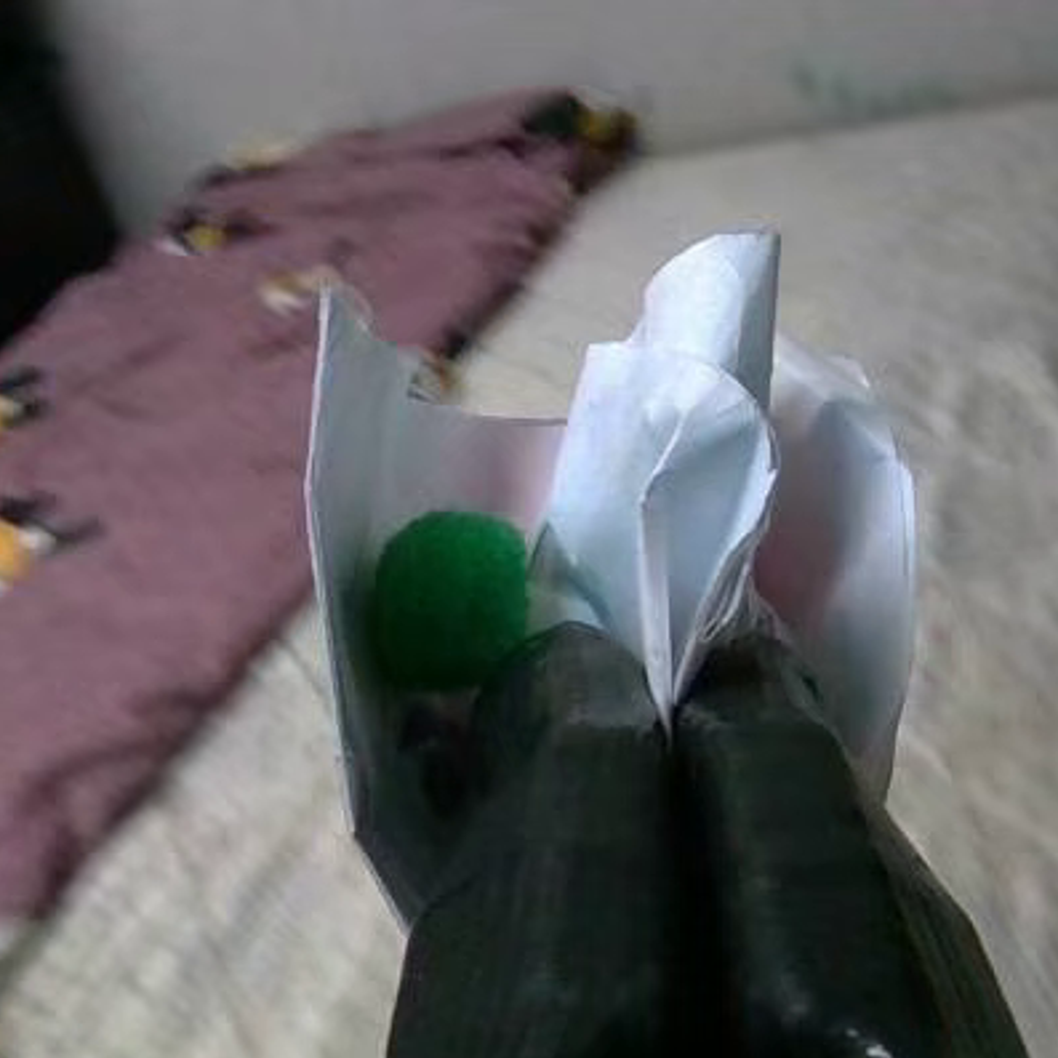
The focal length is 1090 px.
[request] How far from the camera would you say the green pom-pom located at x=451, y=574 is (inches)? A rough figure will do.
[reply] approx. 4 inches
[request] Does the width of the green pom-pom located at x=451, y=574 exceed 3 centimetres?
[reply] no
